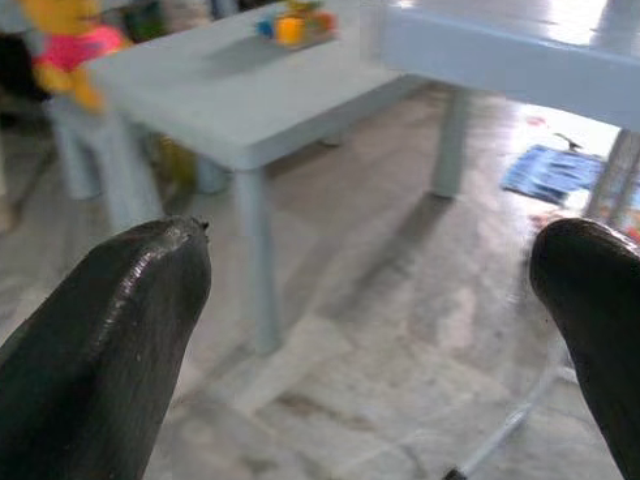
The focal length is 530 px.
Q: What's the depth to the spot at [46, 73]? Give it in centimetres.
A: 114.7 cm.
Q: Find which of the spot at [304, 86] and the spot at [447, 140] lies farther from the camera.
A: The spot at [447, 140].
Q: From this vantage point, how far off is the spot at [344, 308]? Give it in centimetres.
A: 113.3 cm.
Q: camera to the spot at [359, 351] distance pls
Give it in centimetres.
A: 105.4 cm.
